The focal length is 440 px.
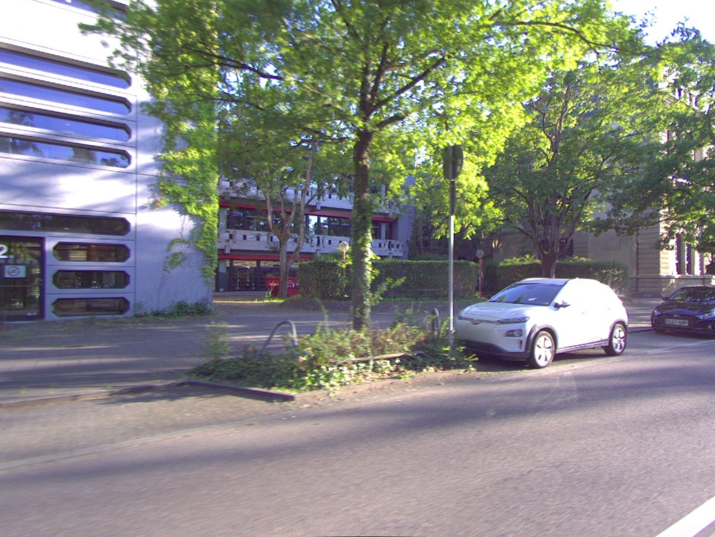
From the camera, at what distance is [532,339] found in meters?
7.63

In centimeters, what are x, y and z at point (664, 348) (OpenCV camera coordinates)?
(680, 171, 955)

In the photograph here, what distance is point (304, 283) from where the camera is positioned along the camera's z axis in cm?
2210

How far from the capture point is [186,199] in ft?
46.3

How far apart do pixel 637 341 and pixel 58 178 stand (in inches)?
623

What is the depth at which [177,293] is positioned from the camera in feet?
45.9

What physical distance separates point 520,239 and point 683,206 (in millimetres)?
32016

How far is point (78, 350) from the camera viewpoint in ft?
28.4

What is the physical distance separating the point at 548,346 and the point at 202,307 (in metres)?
10.5

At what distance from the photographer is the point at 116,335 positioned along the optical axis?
10.5 metres

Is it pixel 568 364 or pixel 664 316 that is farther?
pixel 664 316

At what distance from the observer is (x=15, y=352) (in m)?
8.42

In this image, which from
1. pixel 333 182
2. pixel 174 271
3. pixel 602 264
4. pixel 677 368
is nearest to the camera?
pixel 677 368

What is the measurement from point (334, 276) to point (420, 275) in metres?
3.99

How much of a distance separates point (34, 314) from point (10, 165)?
383 centimetres

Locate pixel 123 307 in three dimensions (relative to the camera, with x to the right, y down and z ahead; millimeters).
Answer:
(-7922, 1257, 15113)

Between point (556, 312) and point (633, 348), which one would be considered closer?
point (556, 312)

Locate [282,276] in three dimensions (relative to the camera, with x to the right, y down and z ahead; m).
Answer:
(-4.92, 0.53, 29.03)

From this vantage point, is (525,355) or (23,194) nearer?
(525,355)

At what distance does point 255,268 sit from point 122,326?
27587 mm

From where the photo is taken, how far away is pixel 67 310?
12732 mm

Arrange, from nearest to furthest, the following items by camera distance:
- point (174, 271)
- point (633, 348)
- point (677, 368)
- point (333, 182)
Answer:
point (677, 368) → point (633, 348) → point (174, 271) → point (333, 182)

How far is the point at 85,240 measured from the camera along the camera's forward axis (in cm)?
1281
